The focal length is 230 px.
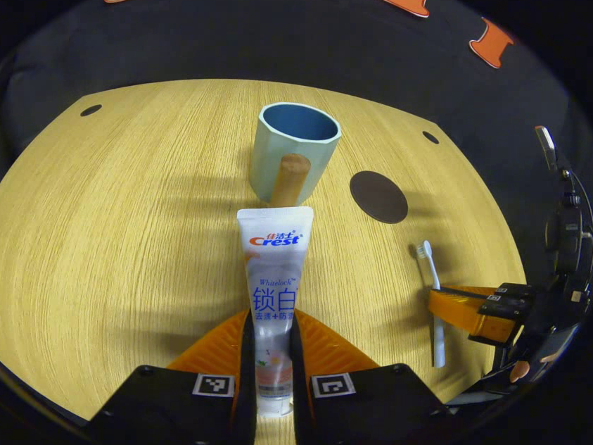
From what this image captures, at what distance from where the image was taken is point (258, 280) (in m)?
0.119

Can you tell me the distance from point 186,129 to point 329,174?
20.9 cm

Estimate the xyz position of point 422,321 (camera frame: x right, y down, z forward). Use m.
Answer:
(0.138, 0.117, 0.192)

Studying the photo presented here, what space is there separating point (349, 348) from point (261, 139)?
179 mm

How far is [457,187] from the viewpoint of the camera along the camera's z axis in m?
0.353

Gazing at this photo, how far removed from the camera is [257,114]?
1.039 ft

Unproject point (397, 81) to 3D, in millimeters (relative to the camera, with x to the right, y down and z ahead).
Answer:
(275, -408, 428)

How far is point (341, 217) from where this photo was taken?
0.237 metres

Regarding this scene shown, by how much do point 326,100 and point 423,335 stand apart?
1.584 ft

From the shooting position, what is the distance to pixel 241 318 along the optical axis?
0.130 m

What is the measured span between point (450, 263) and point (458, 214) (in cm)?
11.9

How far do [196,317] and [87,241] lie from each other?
140mm

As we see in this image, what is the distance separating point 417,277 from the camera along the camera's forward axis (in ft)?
0.721

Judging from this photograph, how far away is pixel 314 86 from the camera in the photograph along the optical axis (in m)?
0.446

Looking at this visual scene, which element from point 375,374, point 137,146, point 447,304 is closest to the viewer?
point 375,374

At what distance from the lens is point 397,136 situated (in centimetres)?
39.2

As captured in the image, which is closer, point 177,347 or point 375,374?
point 375,374

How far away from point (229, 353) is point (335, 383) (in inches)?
2.13

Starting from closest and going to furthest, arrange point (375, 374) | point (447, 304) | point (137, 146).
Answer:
point (375, 374) → point (447, 304) → point (137, 146)

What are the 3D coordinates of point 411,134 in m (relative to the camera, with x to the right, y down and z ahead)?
(0.264, -0.220, 0.422)

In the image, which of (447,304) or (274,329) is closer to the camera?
(274,329)

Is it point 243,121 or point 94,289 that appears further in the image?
point 243,121

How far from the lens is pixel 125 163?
0.208m
